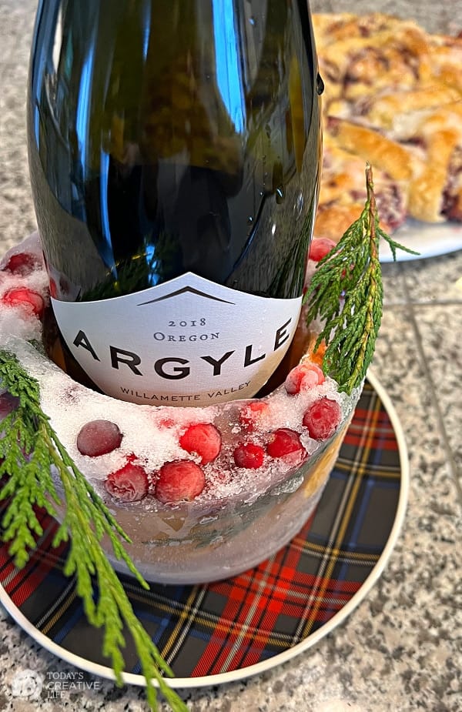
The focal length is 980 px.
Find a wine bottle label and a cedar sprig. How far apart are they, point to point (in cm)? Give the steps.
Wine bottle label: at (179, 342), depth: about 34.9 cm
Cedar sprig: at (351, 296), depth: about 37.5 cm
Offset across the image: about 6.7 cm
Depth offset = 37.5 - 34.9 = 2.6 cm
Distance = sqrt(offset across the image^2 + depth offset^2) = sqrt(6.7^2 + 2.6^2) = 7.2 cm
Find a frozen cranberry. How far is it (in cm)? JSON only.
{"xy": [179, 481], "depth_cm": 33.7}
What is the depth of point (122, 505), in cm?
34.2
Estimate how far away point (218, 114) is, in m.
0.342
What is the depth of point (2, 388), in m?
0.362
